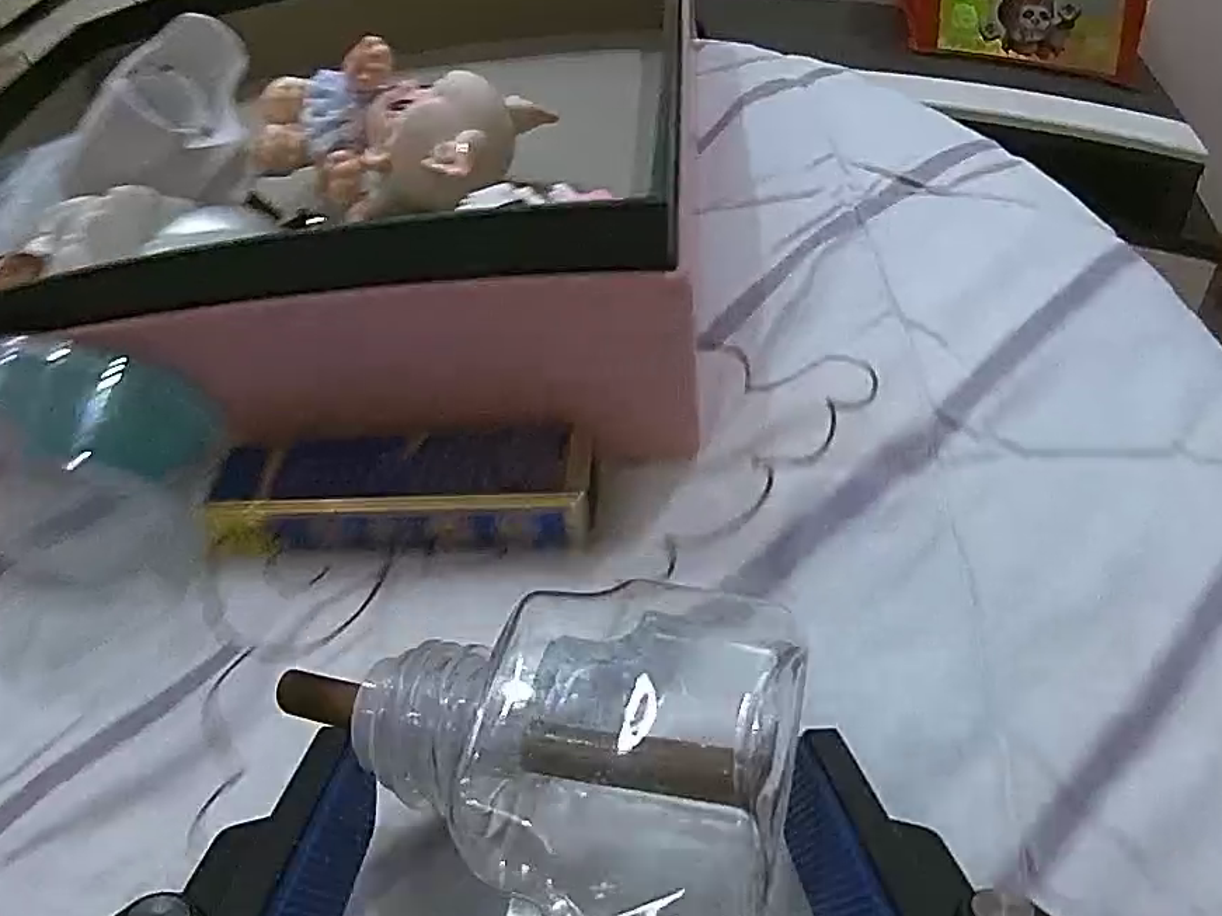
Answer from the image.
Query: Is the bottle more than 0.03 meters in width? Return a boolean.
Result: true
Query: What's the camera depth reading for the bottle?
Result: 0.103 meters
